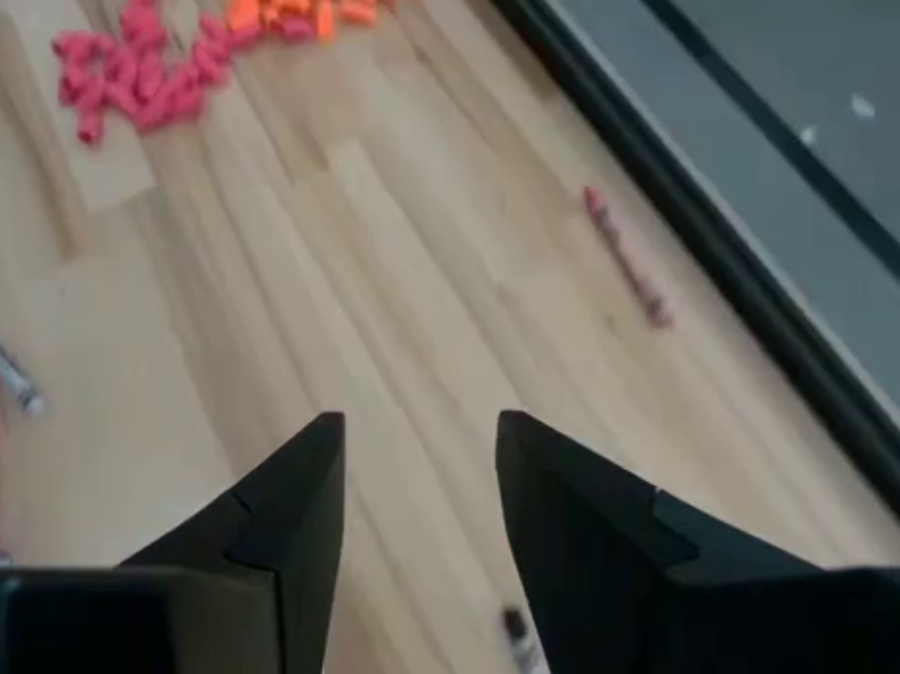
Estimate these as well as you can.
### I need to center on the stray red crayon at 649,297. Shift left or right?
Right.

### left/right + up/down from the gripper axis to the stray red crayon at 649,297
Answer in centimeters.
Right 14.2 centimeters / down 5.1 centimeters.

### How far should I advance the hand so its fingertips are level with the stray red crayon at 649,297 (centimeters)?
About 23.2 centimeters.

